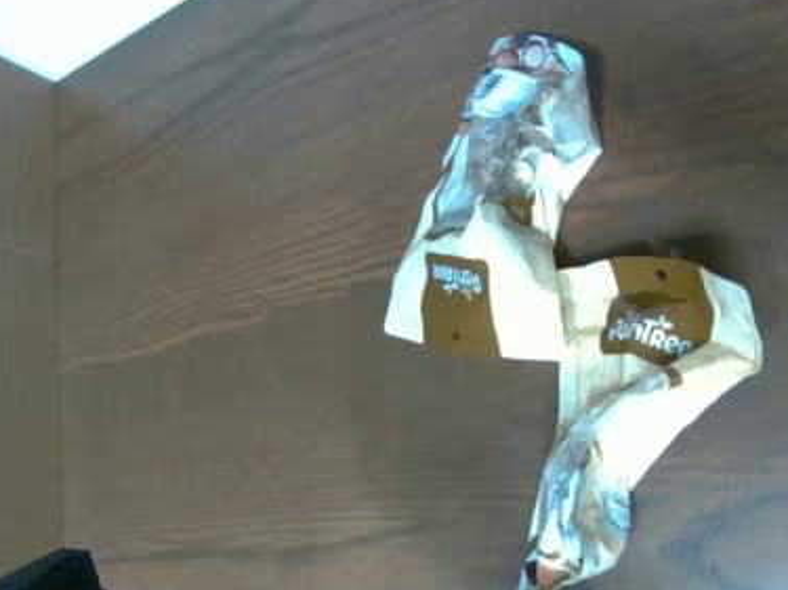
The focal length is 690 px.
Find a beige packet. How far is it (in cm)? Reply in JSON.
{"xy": [475, 282], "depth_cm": 43.2}
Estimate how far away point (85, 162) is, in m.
0.735
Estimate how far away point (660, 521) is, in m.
0.406
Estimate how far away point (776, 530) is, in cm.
37.6
